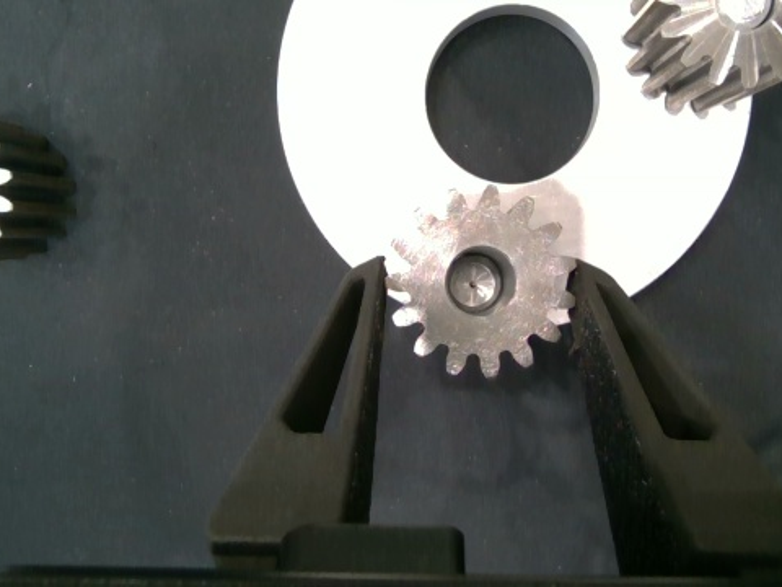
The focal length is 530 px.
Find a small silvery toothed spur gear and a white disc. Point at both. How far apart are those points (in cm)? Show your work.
Small silvery toothed spur gear: pixel (481, 284), depth ≈ 12.6 cm
White disc: pixel (632, 196), depth ≈ 15.6 cm
Offset across the image ≈ 5.5 cm
Depth offset = 15.6 - 12.6 = 3.0 cm
Total distance = √(offset across the image² + depth offset²) = √(5.5² + 3.0²) = 6.3 cm
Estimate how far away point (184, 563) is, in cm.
17.9
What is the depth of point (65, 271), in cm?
16.9
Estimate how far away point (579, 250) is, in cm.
15.8
